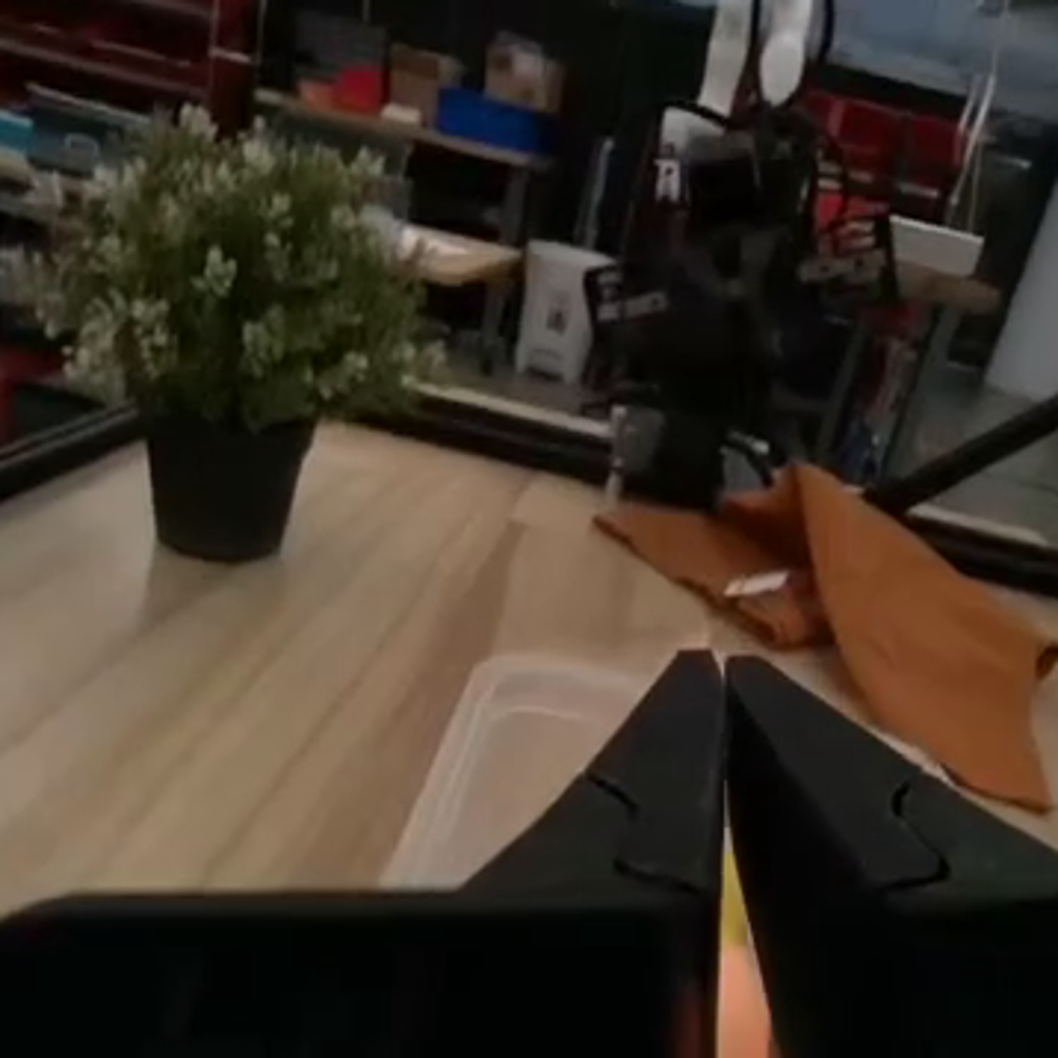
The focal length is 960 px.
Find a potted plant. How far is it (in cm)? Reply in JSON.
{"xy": [220, 285], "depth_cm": 40.5}
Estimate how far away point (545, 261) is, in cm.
490.2
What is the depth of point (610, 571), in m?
0.62
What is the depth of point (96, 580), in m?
0.46
